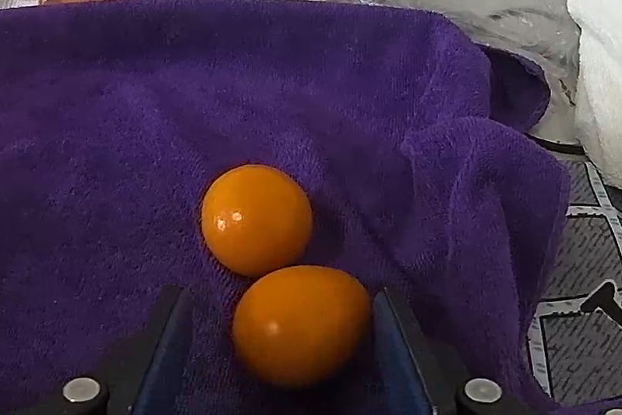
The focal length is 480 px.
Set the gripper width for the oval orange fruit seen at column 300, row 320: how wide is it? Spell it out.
three centimetres
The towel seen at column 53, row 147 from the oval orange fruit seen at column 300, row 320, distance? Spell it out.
fifteen centimetres
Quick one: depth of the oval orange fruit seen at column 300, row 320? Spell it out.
eleven centimetres
